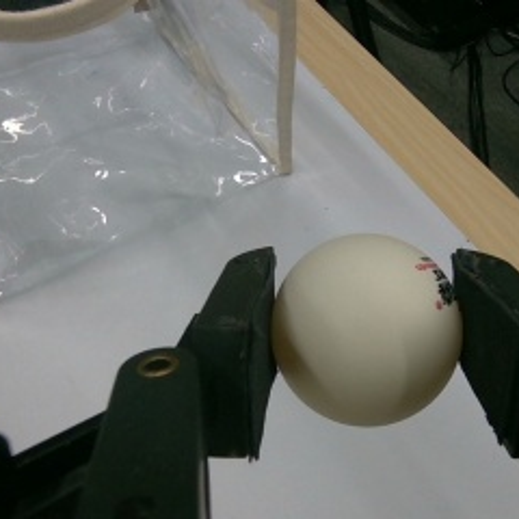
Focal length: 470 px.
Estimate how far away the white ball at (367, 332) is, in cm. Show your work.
Actual size ~ 3.9 cm
Edge pixels: (367, 234), (367, 427)
Apparent size = 427 - 234 = 193 px
Depth = focal length * actual size / apparent size = 470 * 3.9 / 193 = 9.5 cm
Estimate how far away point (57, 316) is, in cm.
29.7
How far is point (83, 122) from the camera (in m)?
0.378
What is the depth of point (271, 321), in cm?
9.5
